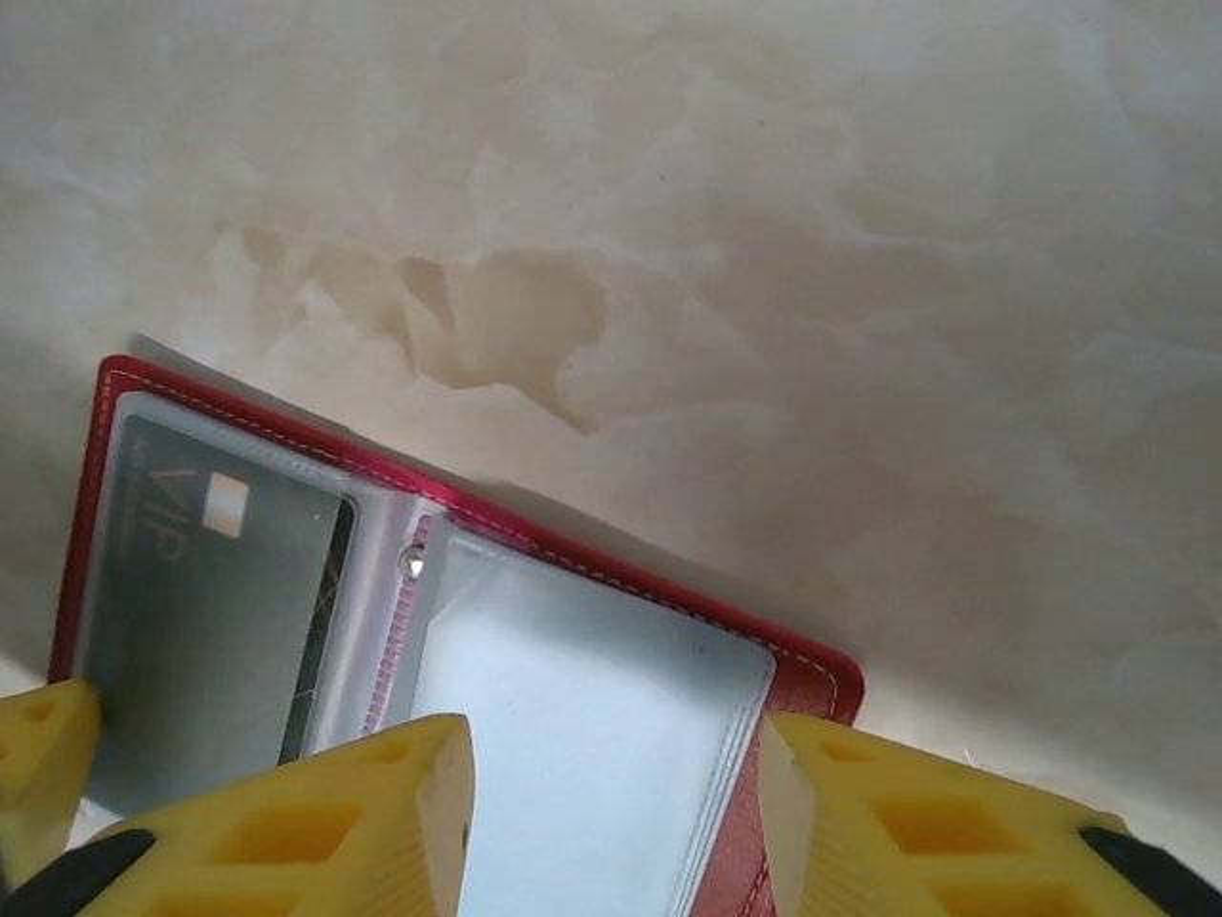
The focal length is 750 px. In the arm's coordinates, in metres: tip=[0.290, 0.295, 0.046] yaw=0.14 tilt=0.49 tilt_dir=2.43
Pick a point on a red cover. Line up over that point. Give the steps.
Red cover: pixel (816, 679)
Where the gripper would land: (685, 658)
Offset right in the image ≈ 0.021 m
Offset up in the image ≈ -0.002 m
Image right, in the arm's axes = (cos(yaw), sin(yaw)) = (cos(0.14), sin(0.14)) = (0.990, 0.140)
Image up, in the arm's axes = (-sin(yaw), cos(yaw)) = (-0.140, 0.990)
Move = offset right × image right + offset up × image up = 0.021 × (0.990, 0.140) + (-0.002) × (-0.140, 0.990) = (0.021, 0.001) m
Target = tip + move = (0.290, 0.295) + (0.021, 0.001) = (0.311, 0.296) m
Length of the move = √(0.021² + 0.001²) = 0.021 m
Lined up before moving (within 0.02 m)? 0.021 ≥ 0.02, so no
